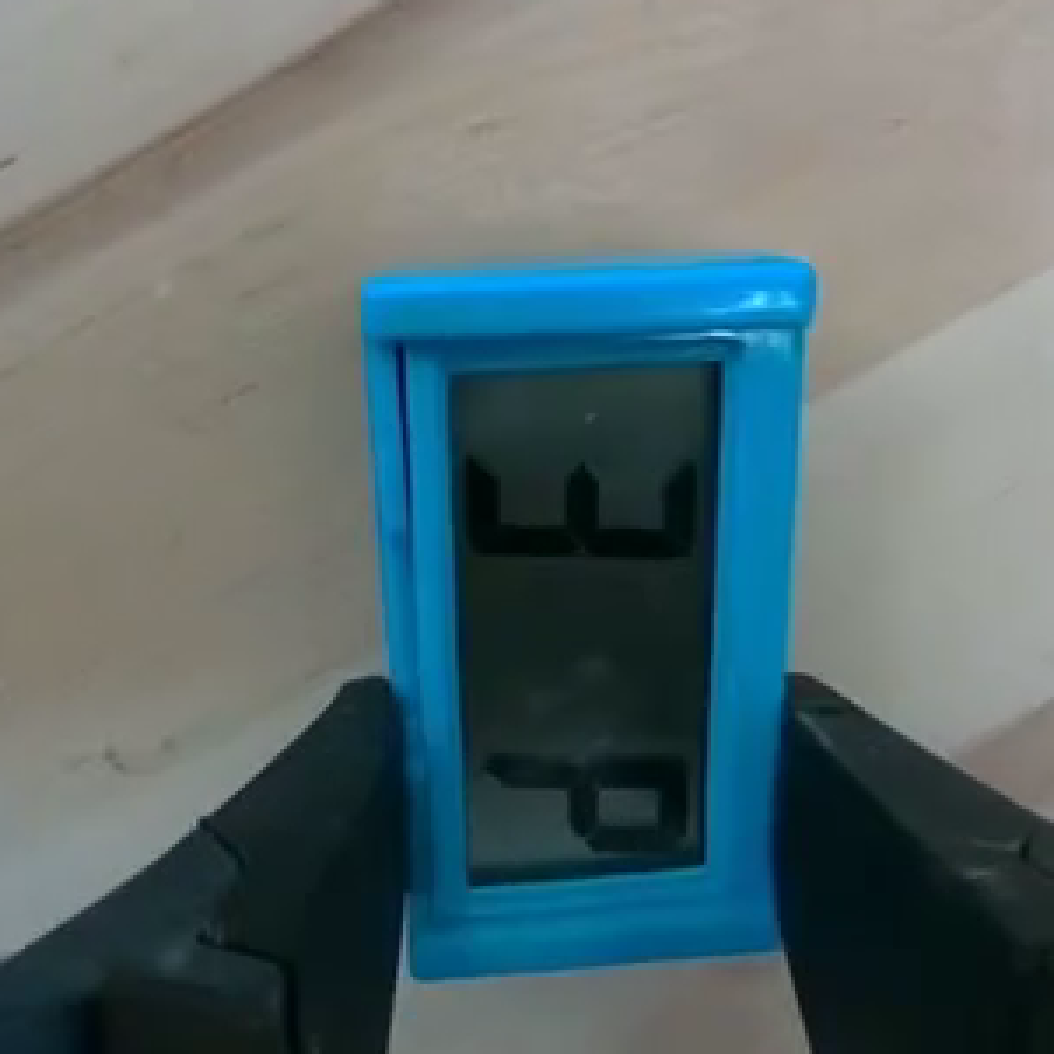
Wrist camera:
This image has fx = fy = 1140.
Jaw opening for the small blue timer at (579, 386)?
3.4 cm
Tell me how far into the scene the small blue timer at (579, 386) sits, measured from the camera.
9.1 cm
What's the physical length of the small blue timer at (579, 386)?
6.1 cm
